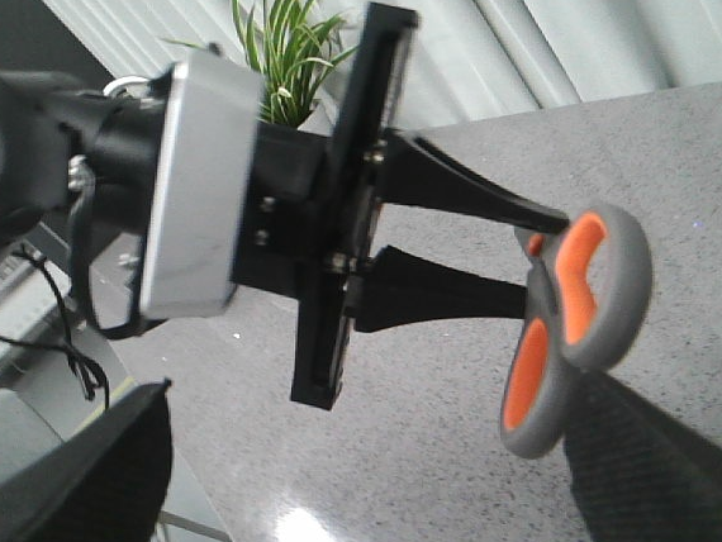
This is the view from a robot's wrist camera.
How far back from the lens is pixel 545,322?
about 0.199 meters
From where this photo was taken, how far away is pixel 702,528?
about 0.077 meters
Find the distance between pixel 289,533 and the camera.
about 0.528 meters
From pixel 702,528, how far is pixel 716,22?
about 0.619 meters
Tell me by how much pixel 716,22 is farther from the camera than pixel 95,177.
about 0.329 meters
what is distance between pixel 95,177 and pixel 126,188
about 0.014 meters
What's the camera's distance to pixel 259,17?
about 1.242 meters
